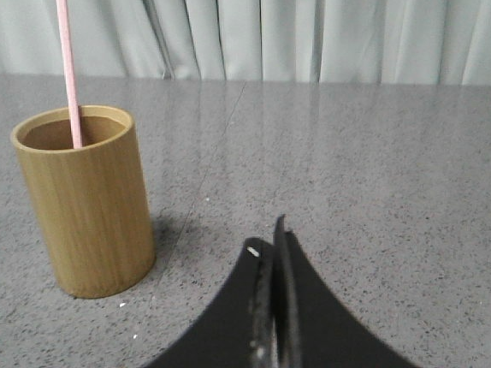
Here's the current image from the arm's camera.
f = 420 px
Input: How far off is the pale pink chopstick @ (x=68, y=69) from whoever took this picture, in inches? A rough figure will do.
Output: 13 inches
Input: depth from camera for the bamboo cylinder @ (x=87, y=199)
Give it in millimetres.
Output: 288 millimetres
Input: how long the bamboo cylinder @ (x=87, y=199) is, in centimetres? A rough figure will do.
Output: 15 centimetres
